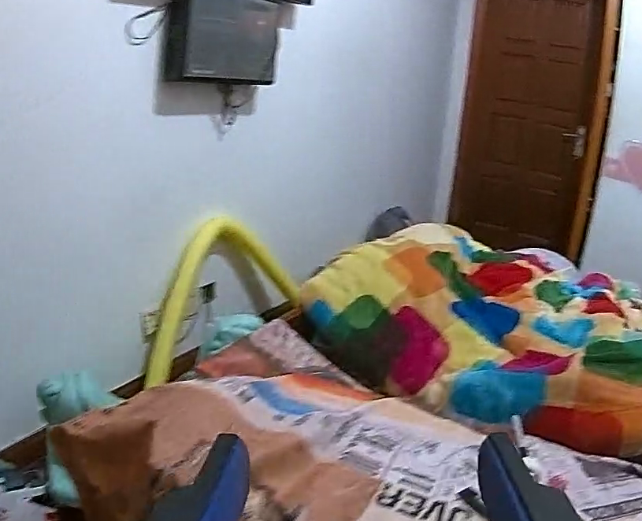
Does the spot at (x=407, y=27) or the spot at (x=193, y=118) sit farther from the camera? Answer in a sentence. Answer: Of the spot at (x=407, y=27) and the spot at (x=193, y=118), the one sitting further away is the spot at (x=407, y=27).
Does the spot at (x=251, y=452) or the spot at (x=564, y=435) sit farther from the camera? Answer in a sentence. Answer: Of the spot at (x=251, y=452) and the spot at (x=564, y=435), the one sitting further away is the spot at (x=564, y=435).
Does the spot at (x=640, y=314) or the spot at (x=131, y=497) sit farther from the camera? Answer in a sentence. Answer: Of the spot at (x=640, y=314) and the spot at (x=131, y=497), the one sitting further away is the spot at (x=640, y=314).
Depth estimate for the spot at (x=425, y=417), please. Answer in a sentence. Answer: The range from the camera to the spot at (x=425, y=417) is 27.3in.
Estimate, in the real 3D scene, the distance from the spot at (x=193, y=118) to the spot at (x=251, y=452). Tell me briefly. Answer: Straight-line distance, the spot at (x=193, y=118) to the spot at (x=251, y=452): 42.4in.
